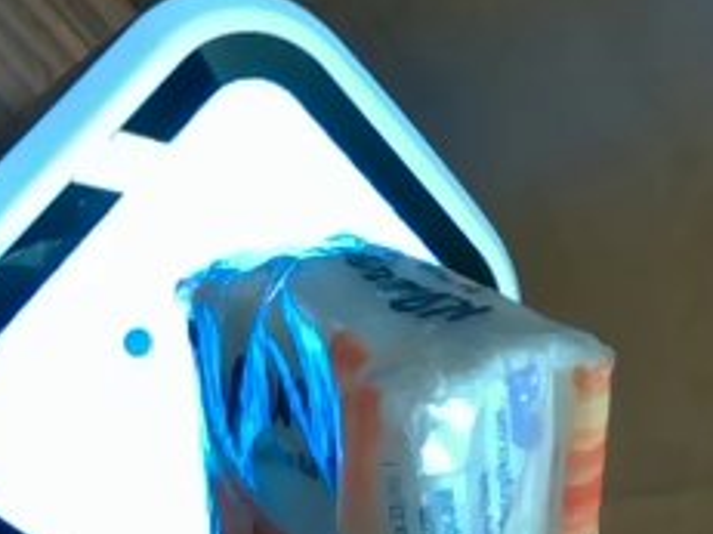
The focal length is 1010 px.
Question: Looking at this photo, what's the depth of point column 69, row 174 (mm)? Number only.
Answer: 138

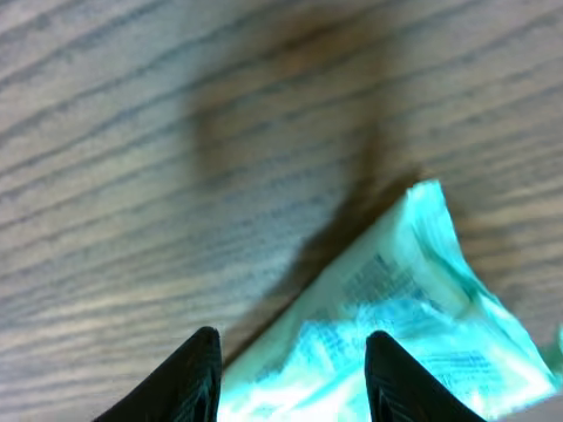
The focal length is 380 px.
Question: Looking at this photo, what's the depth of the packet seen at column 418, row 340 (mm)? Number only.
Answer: 112

